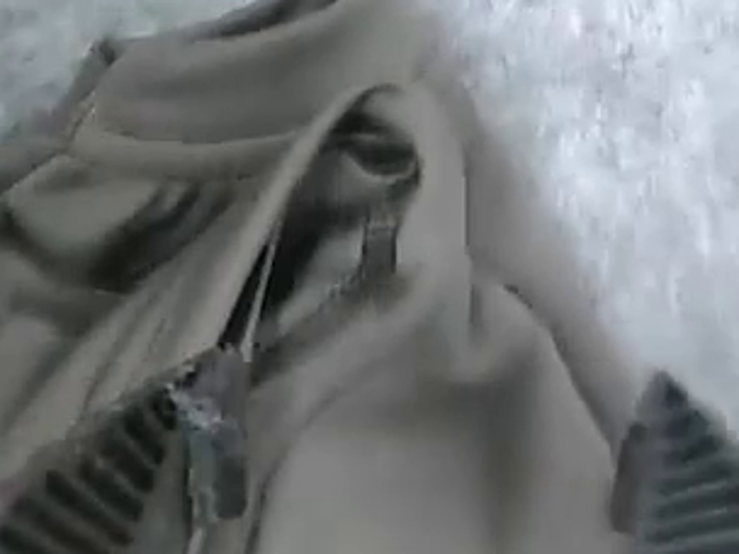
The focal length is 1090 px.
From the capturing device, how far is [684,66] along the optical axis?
0.222 meters

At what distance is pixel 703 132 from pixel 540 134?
3.4 centimetres

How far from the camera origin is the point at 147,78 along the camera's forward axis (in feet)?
0.616

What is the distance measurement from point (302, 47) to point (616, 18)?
0.068m

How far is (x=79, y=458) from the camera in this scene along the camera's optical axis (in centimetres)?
10.7

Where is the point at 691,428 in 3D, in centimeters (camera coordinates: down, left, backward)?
(1.5, -3.3, -11.4)

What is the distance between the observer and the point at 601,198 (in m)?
0.224

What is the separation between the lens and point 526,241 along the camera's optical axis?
0.222 m

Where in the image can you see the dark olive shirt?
(251, 207)

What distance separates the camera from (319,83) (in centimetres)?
19.3

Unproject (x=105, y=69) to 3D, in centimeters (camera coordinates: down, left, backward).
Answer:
(-3.8, 4.8, -19.4)

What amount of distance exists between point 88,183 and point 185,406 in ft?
0.264

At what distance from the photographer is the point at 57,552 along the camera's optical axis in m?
0.096

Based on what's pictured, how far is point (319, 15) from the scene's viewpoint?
7.41 inches
